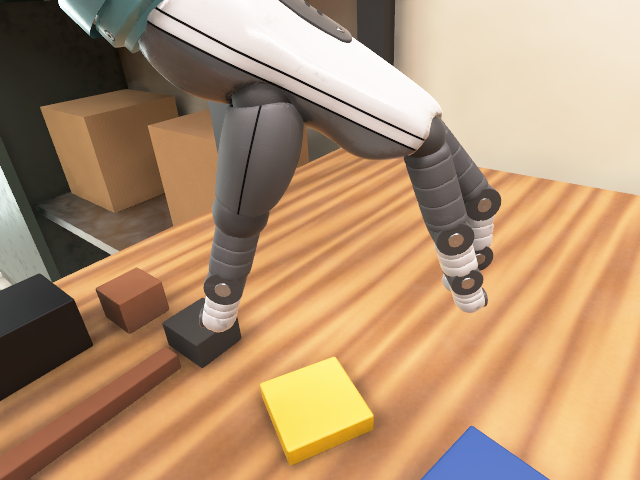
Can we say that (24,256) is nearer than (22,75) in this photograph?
No

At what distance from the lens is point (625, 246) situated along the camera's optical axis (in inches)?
21.34

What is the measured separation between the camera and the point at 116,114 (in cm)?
120.9

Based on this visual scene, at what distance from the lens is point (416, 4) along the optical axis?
2.626 ft

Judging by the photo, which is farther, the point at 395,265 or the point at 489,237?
the point at 395,265

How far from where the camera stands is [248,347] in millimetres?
427

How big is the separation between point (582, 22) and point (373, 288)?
20.99 inches

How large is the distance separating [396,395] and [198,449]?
163 mm

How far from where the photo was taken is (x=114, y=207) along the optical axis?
4.189ft

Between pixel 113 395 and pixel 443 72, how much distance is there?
0.756m

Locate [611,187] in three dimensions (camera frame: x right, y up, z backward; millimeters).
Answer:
(485, 87, -725)

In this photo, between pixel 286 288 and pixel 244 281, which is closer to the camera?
pixel 244 281

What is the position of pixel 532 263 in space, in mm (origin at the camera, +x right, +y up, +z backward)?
(254, -28, -522)

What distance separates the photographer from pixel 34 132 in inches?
53.68

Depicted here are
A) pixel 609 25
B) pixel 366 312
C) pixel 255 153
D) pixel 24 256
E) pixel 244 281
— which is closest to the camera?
pixel 255 153

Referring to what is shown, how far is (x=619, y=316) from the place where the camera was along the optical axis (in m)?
0.433

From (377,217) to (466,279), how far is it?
0.465m

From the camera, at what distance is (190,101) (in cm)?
135.5

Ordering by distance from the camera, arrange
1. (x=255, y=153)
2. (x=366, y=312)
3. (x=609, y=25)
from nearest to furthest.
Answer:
(x=255, y=153)
(x=366, y=312)
(x=609, y=25)

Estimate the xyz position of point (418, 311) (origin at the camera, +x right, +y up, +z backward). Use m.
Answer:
(0.103, -0.075, -0.458)

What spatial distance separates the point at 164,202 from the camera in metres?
1.366

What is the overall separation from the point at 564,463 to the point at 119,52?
1.666 metres

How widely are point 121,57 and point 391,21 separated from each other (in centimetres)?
107.4
